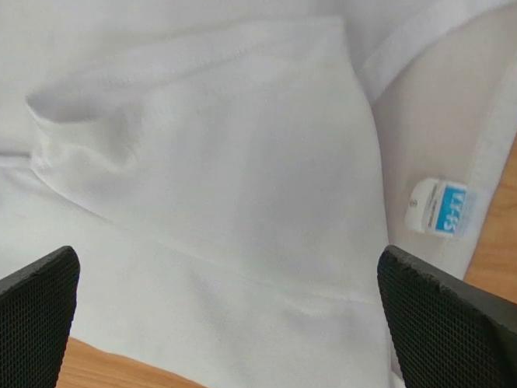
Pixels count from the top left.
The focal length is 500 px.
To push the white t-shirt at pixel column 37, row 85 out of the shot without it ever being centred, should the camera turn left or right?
right
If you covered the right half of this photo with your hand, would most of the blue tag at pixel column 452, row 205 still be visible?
no
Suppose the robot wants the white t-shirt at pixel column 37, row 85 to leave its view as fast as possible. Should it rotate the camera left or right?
right
